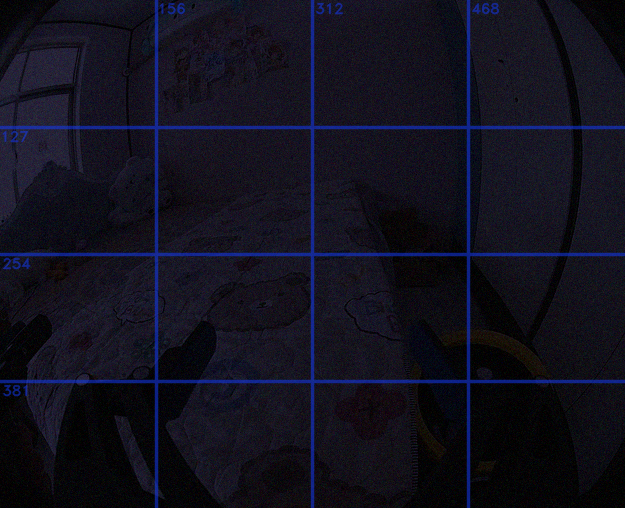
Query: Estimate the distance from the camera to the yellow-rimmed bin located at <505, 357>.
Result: 31.2 cm
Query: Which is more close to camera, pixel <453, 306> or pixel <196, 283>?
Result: pixel <196, 283>
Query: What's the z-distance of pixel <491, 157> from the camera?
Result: 93.2 cm
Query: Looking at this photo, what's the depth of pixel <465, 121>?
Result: 113.8 cm
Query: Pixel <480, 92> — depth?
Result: 85.0 cm
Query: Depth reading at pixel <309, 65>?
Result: 133.0 cm
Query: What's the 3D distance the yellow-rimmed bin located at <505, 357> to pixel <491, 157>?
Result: 109.7 cm
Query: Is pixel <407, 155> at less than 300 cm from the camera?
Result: yes
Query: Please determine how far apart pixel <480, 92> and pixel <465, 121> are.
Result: 29.6 cm
